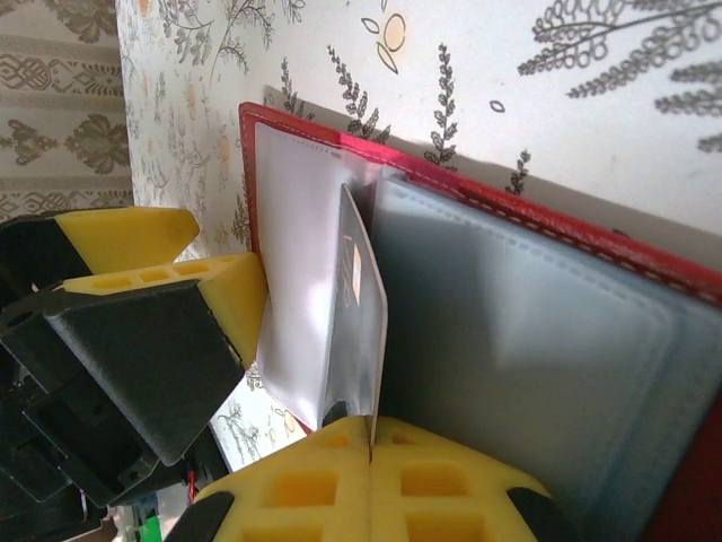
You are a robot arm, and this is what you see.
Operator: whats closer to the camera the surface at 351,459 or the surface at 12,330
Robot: the surface at 351,459
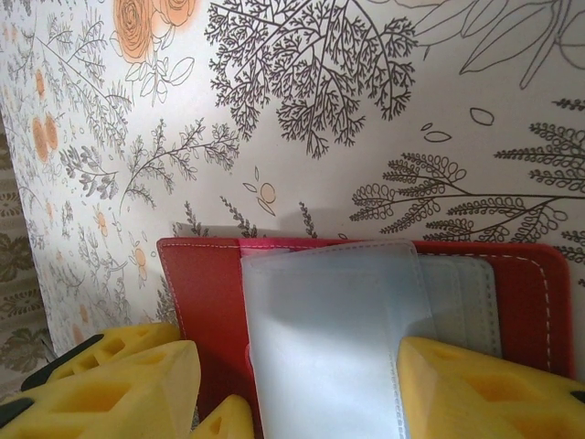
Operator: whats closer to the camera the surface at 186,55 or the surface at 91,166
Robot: the surface at 186,55
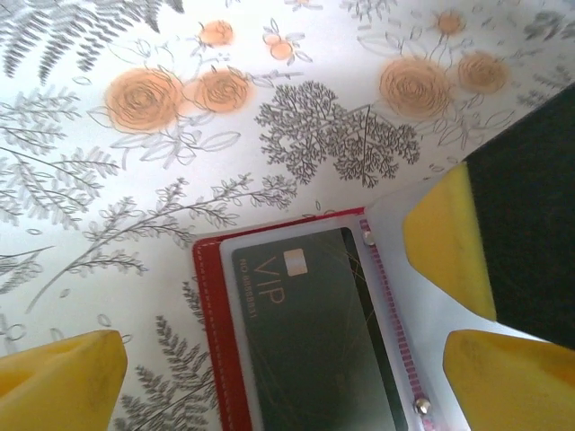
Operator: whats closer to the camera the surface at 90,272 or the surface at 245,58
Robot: the surface at 90,272
